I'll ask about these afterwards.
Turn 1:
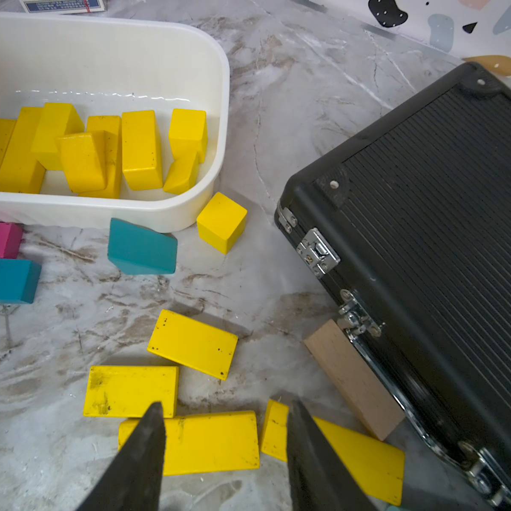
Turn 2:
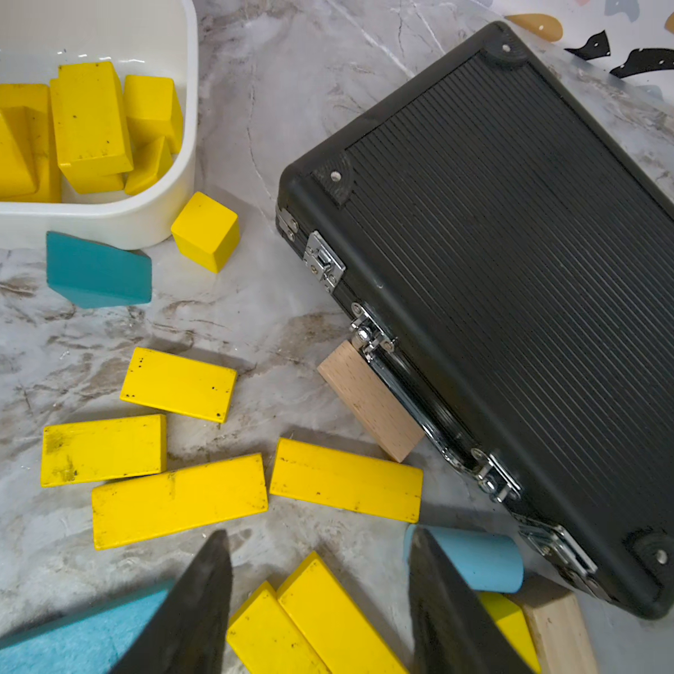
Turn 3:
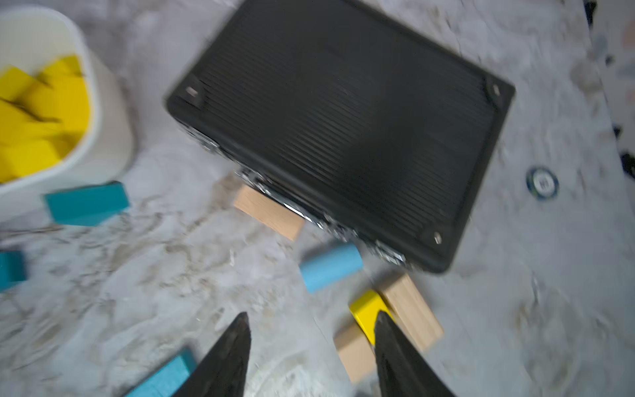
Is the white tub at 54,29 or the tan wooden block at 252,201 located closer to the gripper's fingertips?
The tan wooden block.
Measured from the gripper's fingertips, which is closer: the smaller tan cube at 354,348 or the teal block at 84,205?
The smaller tan cube.
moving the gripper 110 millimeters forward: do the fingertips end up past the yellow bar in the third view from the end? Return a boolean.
True
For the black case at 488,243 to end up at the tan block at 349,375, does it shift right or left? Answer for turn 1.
Left.
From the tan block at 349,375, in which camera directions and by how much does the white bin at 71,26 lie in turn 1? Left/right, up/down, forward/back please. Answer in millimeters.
Left: 217 millimeters, up: 258 millimeters and forward: 40 millimeters.
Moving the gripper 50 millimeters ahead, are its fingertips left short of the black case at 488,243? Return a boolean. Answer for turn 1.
True
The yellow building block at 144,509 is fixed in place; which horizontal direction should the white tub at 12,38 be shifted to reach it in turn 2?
Right.
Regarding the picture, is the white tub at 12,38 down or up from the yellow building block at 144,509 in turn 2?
Up.
